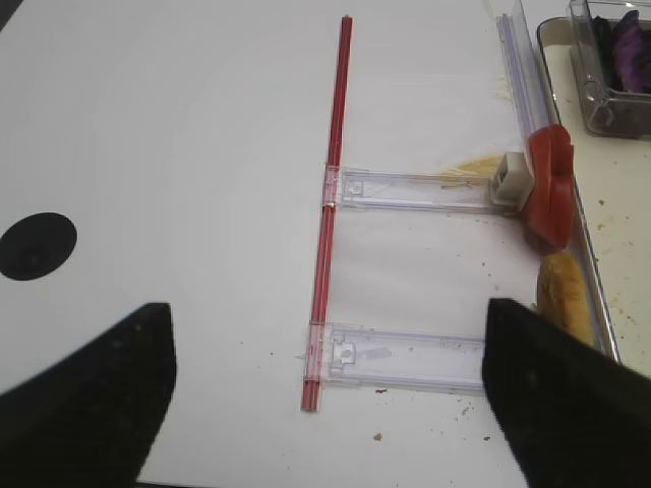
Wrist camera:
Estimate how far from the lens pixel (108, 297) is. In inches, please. 13.4 in
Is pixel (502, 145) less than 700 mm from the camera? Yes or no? Yes
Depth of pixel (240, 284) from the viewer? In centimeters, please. 34.6 cm
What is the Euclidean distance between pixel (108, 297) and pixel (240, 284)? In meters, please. 0.089 m
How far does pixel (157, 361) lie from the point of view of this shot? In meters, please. 0.108 m
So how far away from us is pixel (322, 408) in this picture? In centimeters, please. 30.2 cm
